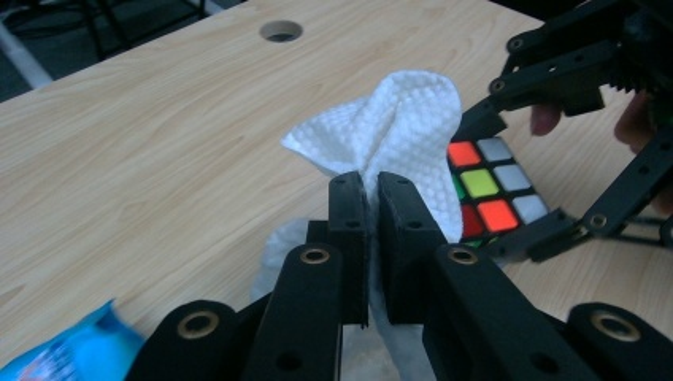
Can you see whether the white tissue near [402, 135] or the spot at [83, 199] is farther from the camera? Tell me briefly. It would be the spot at [83, 199].
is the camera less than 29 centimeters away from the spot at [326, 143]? Yes.
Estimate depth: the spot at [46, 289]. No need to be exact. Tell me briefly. About 21 centimeters from the camera.
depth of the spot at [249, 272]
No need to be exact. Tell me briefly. Close to 22 centimeters.
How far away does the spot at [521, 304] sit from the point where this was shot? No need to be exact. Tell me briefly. Roughly 6 centimeters.
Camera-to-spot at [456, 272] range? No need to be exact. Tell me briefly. 6 centimeters or so.
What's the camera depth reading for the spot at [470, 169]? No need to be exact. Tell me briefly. Somewhere near 17 centimeters.
